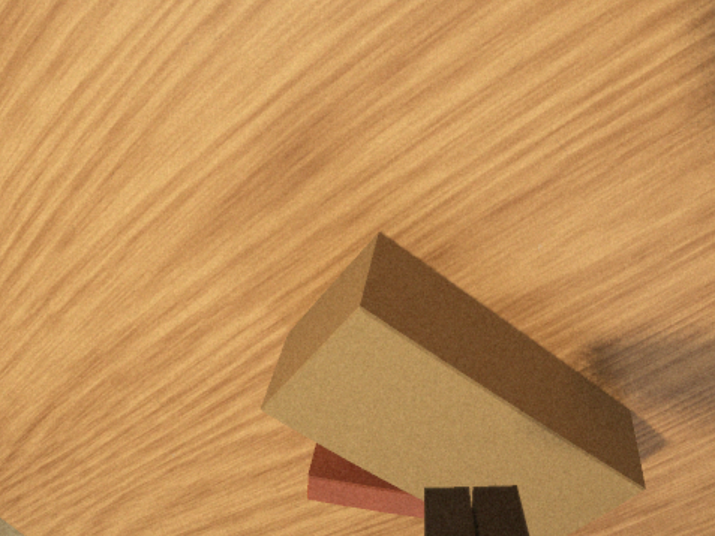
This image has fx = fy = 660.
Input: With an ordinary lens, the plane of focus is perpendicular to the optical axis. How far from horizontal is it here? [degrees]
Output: 35 deg
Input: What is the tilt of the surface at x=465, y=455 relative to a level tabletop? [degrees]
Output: 0 deg
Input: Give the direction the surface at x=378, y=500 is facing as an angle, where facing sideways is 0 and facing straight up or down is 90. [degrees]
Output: 90 deg
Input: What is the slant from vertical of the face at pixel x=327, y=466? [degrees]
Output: 0 deg
